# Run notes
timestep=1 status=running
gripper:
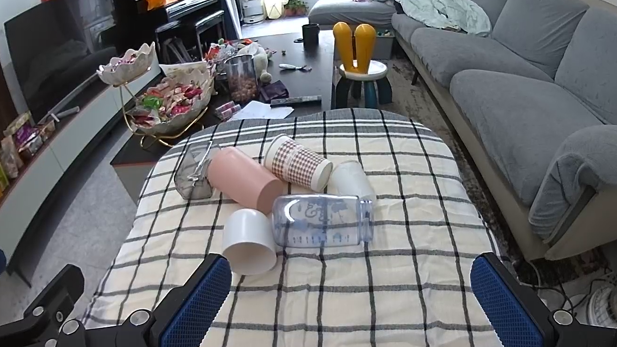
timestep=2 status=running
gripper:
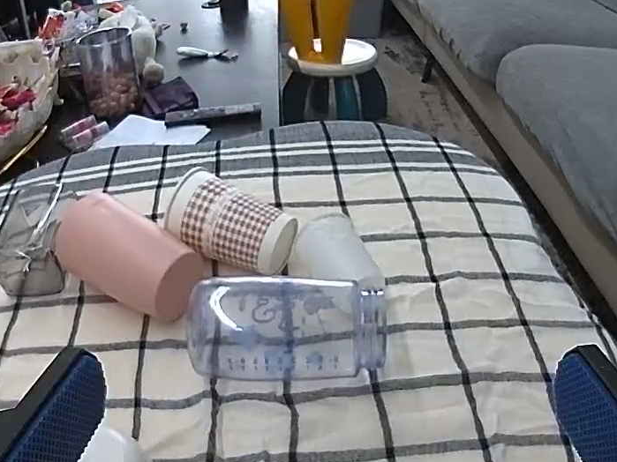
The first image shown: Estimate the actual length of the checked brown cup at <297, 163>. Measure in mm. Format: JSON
{"estimate_mm": 110}
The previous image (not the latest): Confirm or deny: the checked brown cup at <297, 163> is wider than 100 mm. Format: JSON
{"estimate": false}
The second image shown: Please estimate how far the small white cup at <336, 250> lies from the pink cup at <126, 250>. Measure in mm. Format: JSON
{"estimate_mm": 156}
